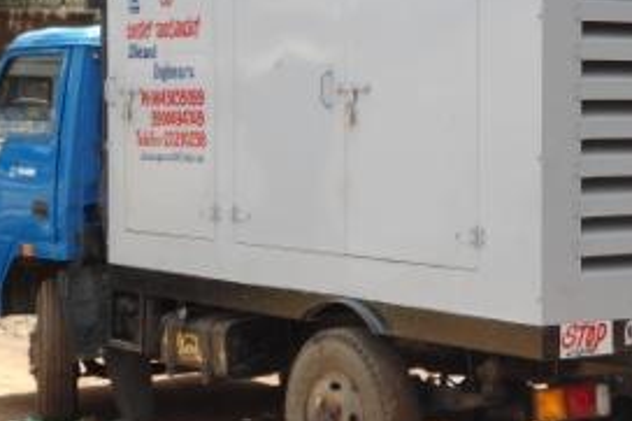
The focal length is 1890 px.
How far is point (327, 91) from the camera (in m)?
7.86
